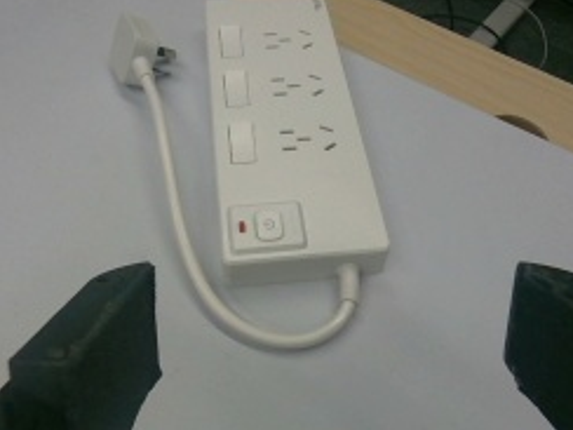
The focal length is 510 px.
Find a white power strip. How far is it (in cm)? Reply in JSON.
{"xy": [301, 219], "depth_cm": 26.2}
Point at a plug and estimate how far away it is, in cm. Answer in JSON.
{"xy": [135, 41], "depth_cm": 31.1}
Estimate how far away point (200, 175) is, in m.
0.306
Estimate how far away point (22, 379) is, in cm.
6.6
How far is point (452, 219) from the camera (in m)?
0.297
